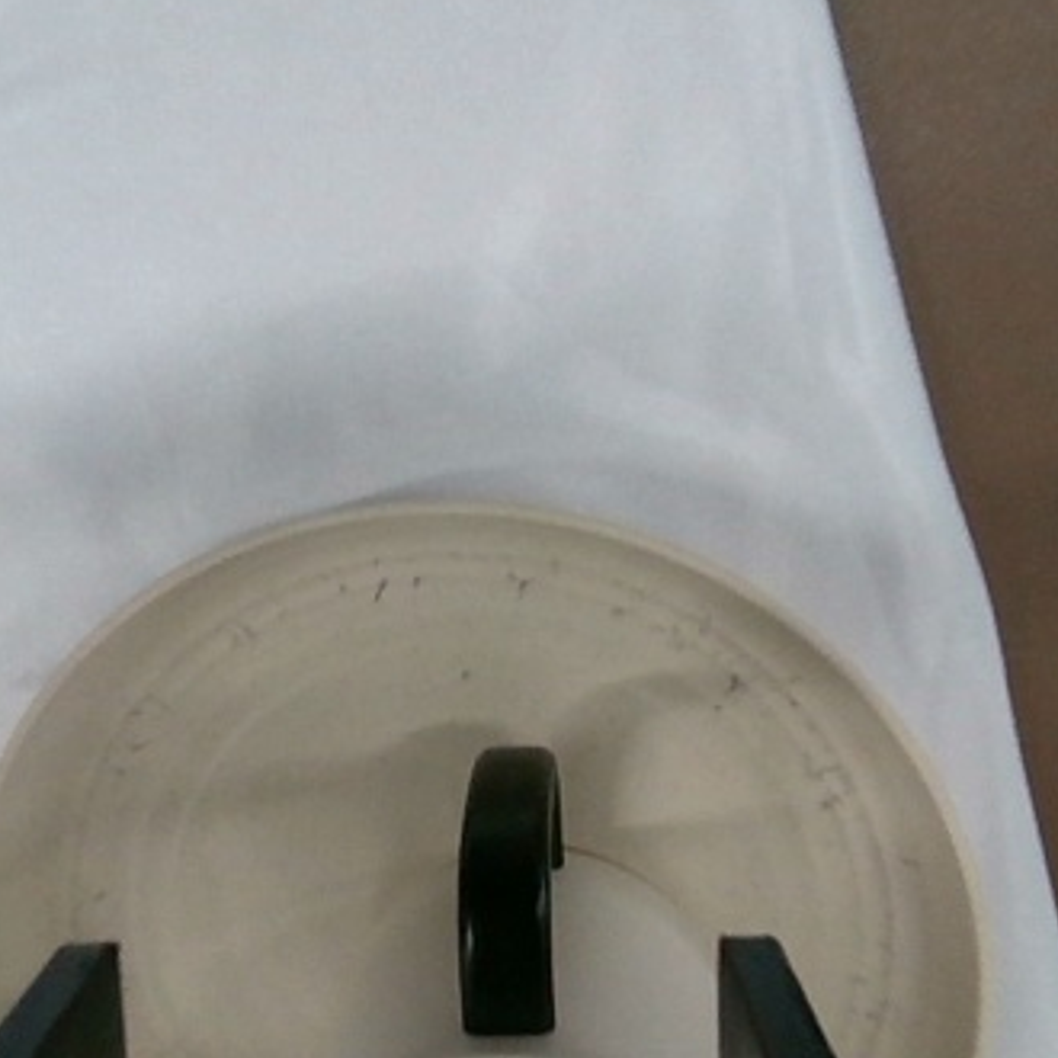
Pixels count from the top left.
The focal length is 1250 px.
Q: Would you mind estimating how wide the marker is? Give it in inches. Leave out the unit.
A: No marker in view.
